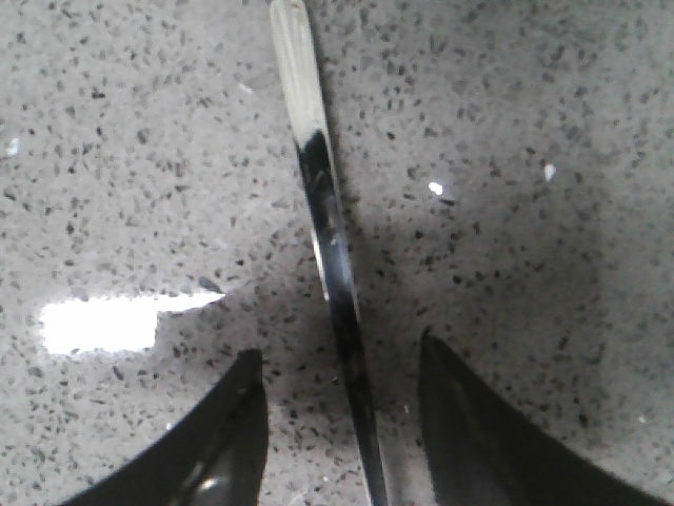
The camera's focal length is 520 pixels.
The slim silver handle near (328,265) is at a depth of 0.128 metres.
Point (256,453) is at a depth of 0.097 metres.
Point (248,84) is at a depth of 0.124 metres.
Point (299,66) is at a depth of 0.122 metres.
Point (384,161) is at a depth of 0.125 metres.
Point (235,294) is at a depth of 0.130 metres.
